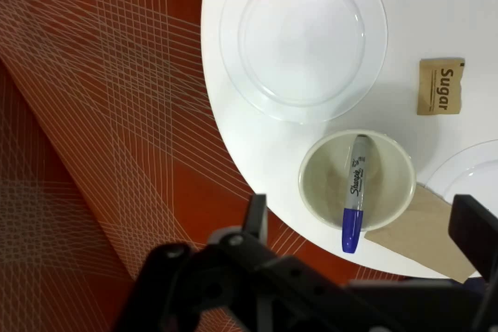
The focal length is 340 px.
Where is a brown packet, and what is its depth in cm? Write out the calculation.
Position in the image: (440, 71)
Opposite edges: (439, 114), (442, 59)
Apparent size = sqrt((442 - 439)^2 + (114 - 59)^2) = 55 px
Physical size ≈ 6.1 cm
Depth = focal length * physical size / apparent size = 340 * 6.1 / 55 = 37.7 cm
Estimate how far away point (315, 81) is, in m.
0.394
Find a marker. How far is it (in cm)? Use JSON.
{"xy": [356, 182], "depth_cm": 40.6}
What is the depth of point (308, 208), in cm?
40.1
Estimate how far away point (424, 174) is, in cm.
43.2
